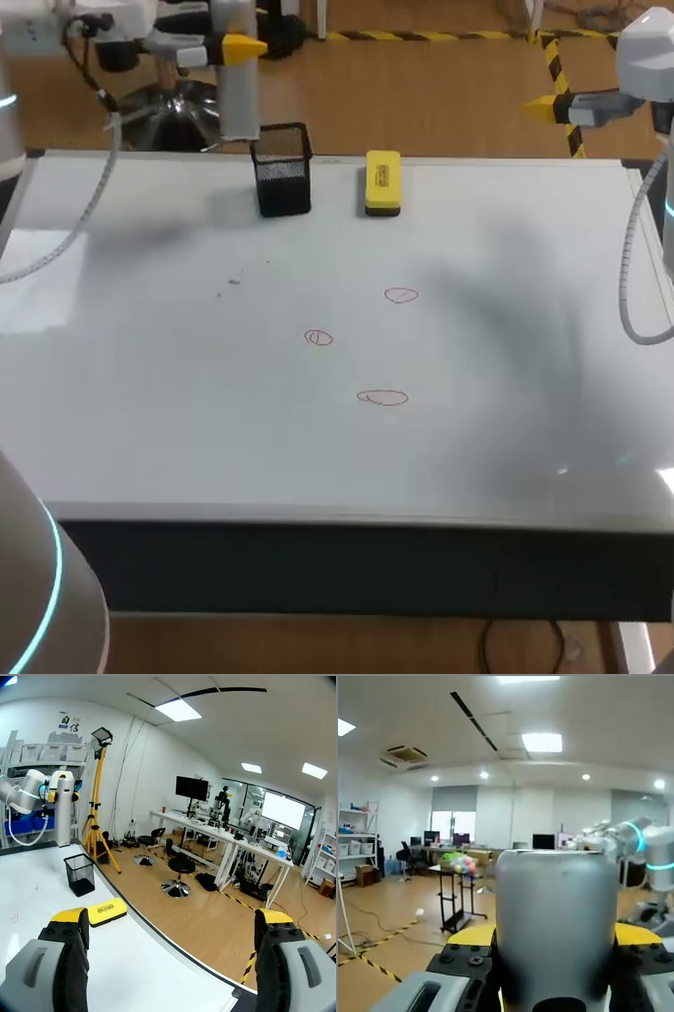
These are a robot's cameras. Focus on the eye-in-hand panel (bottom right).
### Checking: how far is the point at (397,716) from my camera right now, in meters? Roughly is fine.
2.2

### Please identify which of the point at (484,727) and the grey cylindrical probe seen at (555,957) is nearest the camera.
grey cylindrical probe seen at (555,957)

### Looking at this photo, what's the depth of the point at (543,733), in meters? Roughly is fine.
2.7

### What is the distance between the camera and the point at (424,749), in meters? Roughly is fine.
3.4

